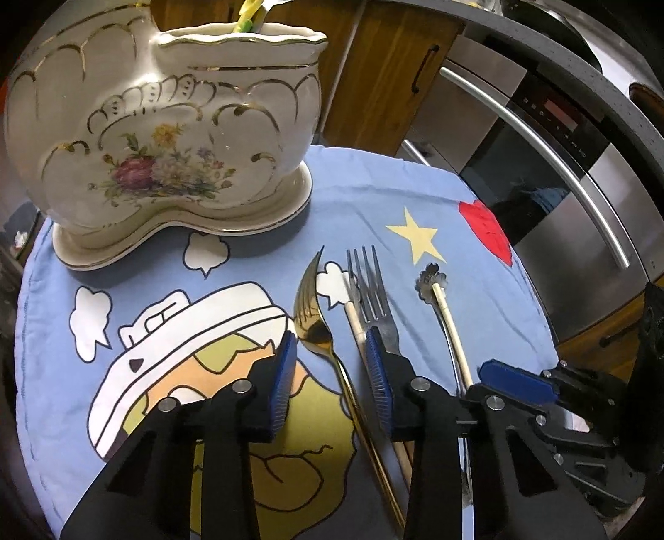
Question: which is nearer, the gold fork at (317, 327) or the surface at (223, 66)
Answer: surface at (223, 66)

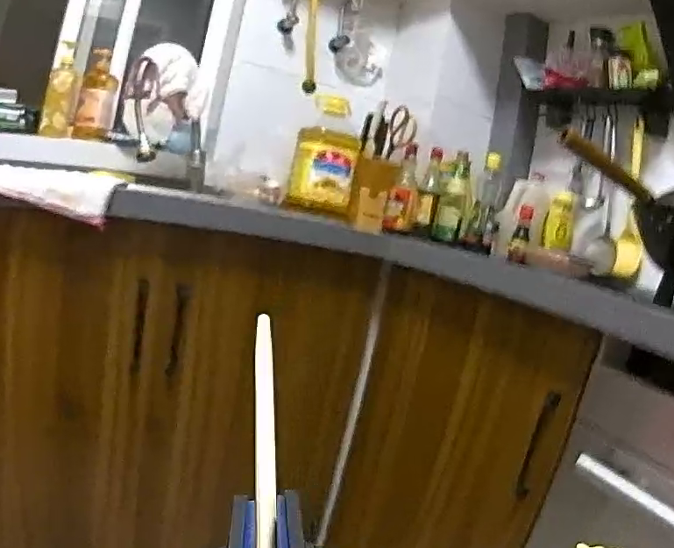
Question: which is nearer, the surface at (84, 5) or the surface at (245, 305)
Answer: surface at (245, 305)

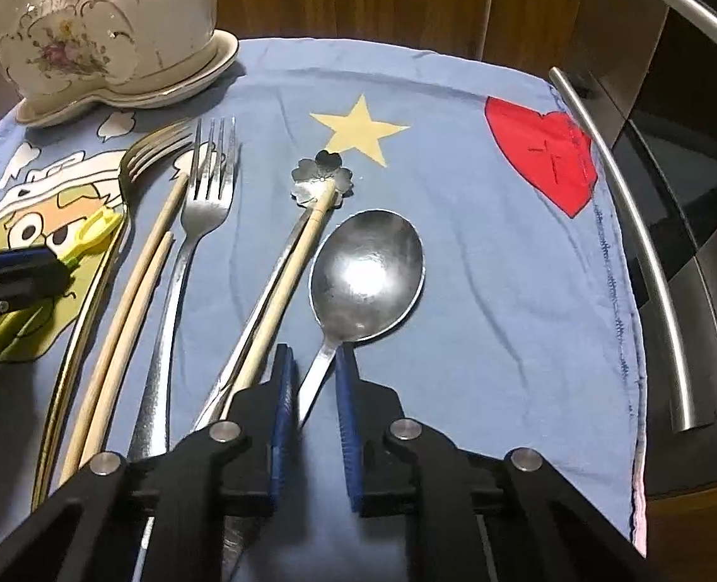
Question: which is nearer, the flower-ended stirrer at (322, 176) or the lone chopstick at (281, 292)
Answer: lone chopstick

